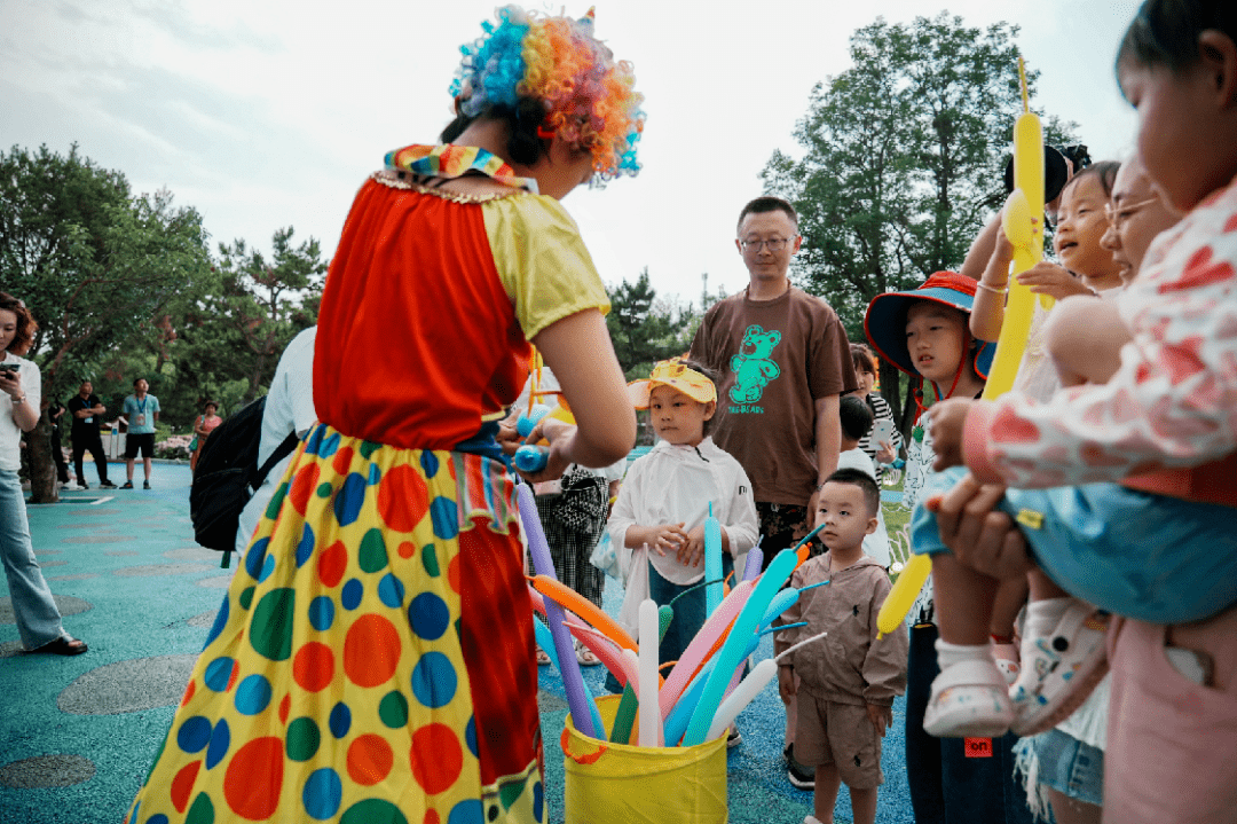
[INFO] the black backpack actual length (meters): 0.46
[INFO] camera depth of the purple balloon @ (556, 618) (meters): 1.87
